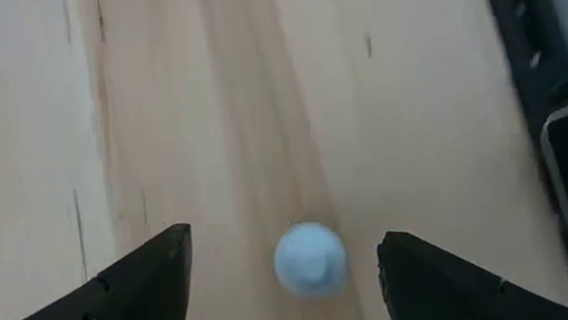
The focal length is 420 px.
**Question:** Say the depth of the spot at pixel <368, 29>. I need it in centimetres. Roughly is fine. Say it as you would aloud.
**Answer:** fifteen centimetres

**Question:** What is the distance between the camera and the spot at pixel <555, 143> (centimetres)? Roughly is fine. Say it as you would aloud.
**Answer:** twelve centimetres

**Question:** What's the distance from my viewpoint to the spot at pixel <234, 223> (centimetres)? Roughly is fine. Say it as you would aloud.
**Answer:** fourteen centimetres

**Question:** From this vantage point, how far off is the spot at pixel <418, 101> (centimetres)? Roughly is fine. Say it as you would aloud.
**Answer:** fourteen centimetres

